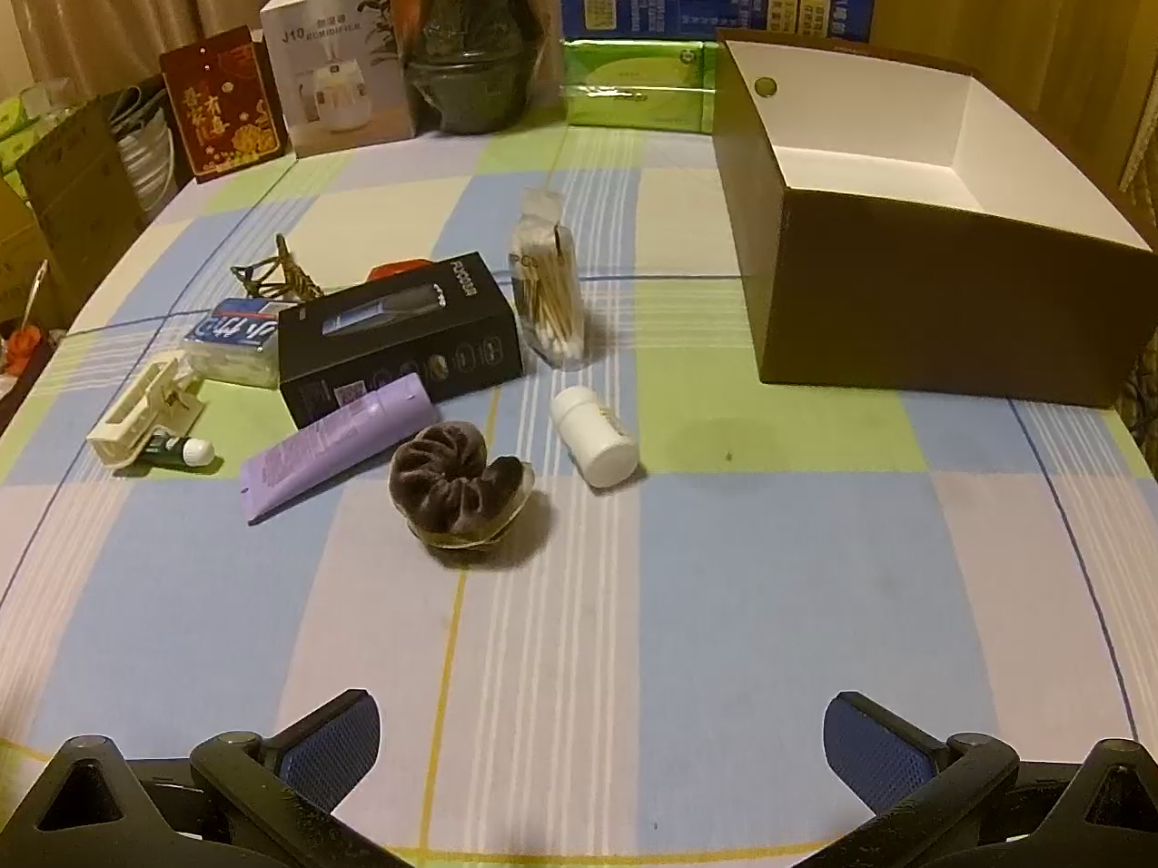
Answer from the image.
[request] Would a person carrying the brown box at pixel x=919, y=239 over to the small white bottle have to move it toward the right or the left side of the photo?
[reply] left
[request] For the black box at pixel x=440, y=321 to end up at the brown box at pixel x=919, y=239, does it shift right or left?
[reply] right
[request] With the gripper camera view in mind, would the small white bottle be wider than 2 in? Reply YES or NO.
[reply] NO
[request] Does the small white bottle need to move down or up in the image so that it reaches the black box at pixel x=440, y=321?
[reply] up
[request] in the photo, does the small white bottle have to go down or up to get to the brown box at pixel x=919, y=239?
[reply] up
